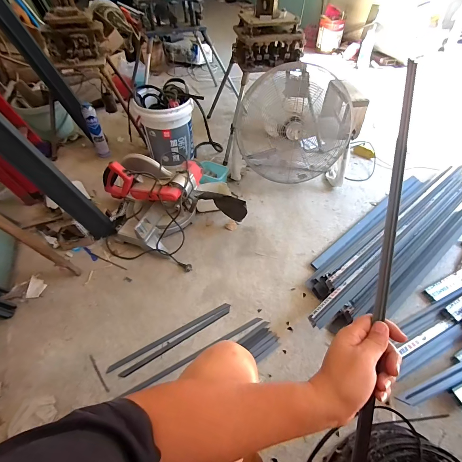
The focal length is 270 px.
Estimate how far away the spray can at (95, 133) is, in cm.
152.7
